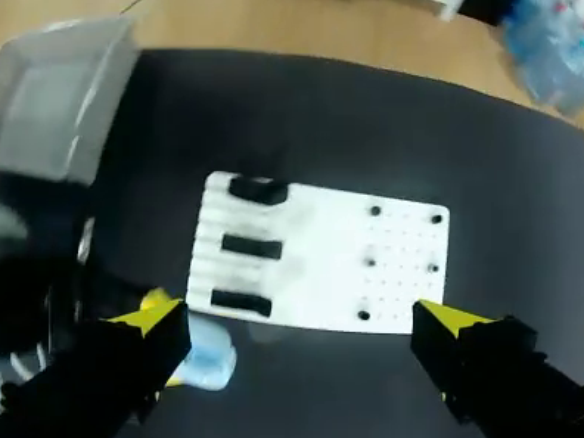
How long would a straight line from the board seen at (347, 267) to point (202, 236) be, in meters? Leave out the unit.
0.166
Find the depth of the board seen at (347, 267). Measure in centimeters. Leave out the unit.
34.3
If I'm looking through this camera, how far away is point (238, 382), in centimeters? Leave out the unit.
32.5
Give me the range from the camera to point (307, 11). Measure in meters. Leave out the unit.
1.296
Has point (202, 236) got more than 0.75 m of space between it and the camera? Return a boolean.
false
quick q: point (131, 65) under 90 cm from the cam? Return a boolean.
true
